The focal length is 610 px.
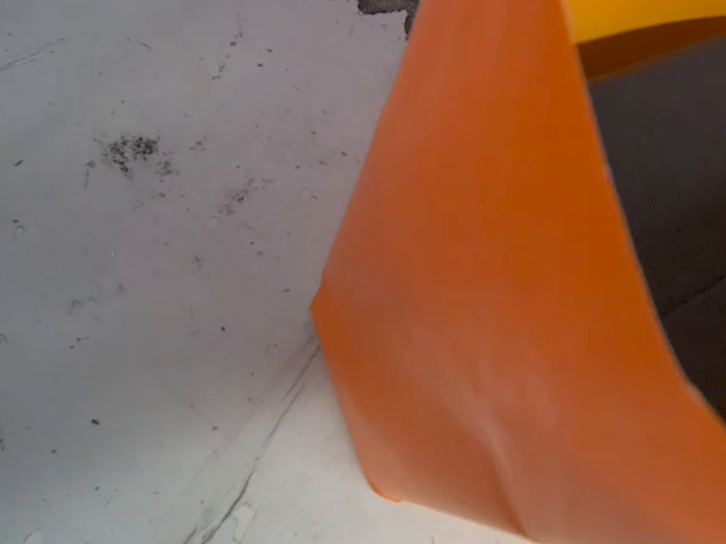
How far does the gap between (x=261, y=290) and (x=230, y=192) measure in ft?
0.12

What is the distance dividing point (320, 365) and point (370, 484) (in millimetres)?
45

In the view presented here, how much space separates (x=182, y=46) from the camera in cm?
26.5

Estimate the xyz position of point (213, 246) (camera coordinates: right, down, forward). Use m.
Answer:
(-0.050, -0.009, 0.248)

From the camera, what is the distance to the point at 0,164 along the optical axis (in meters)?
0.25

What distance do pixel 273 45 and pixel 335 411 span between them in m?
0.14

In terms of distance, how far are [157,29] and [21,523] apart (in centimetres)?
16.4

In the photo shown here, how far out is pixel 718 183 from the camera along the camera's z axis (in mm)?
124

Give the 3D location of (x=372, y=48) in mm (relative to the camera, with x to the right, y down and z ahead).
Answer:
(6, -91, 276)

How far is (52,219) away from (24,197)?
0.01m

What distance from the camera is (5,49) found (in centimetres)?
25.6

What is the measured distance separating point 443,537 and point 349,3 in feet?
0.69

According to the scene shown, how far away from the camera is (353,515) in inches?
9.13

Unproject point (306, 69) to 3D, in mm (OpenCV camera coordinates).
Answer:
(-20, -78, 270)

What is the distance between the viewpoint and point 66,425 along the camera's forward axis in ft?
0.76

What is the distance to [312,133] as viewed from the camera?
0.864ft

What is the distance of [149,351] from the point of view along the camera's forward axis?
23.8cm

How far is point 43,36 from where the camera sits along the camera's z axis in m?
0.26
